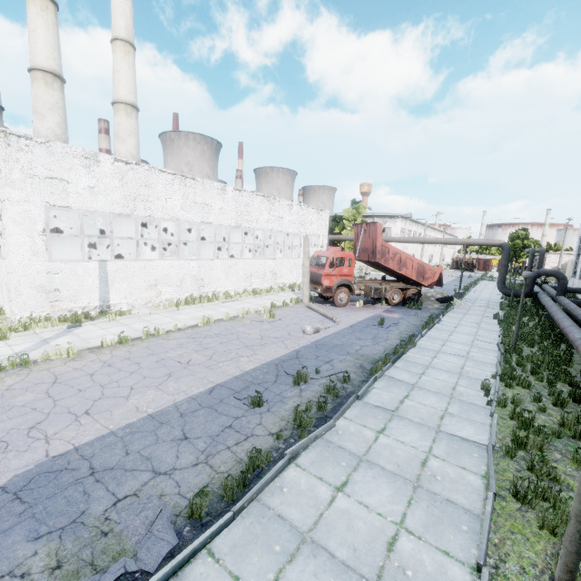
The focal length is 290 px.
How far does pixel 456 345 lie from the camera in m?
13.0

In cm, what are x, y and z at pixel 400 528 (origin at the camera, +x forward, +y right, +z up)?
(431, 164, -353)

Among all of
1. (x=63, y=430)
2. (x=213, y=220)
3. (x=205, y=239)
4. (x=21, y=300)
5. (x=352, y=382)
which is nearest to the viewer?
(x=63, y=430)

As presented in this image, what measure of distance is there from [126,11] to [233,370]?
41.6m

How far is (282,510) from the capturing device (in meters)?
4.50

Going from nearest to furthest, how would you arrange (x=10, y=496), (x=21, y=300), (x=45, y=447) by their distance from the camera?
1. (x=10, y=496)
2. (x=45, y=447)
3. (x=21, y=300)

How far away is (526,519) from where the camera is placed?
4.57 m

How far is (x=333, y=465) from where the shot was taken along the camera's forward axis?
5492 millimetres

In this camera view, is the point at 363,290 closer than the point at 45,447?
No

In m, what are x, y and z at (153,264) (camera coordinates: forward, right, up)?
(17.05, -8.02, 1.52)

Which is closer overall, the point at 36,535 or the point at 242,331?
the point at 36,535

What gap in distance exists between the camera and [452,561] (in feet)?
12.8

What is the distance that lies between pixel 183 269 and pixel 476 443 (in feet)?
56.2

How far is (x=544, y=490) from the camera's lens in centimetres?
488

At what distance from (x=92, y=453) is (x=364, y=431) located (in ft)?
18.1

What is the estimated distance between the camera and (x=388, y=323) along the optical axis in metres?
16.1

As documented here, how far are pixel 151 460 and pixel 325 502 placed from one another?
10.6 feet

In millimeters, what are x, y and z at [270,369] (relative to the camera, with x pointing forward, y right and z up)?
(9547, -671, -2581)

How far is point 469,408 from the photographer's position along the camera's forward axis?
774 cm

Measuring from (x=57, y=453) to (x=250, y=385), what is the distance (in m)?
4.36

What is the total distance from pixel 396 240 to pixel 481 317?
12.2 metres

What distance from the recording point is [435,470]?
549 cm
